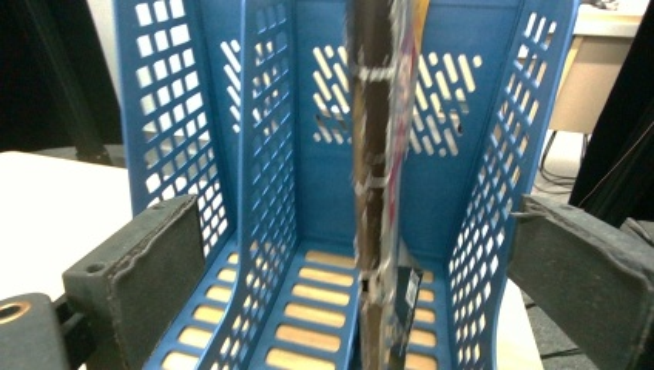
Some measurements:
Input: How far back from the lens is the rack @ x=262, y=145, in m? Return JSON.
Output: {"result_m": 0.237}
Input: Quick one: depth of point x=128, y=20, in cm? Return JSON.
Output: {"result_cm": 20.8}
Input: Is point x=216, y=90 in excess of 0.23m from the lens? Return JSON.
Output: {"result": true}
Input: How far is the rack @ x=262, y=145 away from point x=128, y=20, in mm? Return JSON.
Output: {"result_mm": 113}
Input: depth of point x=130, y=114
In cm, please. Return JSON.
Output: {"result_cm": 22.1}
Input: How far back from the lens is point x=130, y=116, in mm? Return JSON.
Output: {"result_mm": 221}
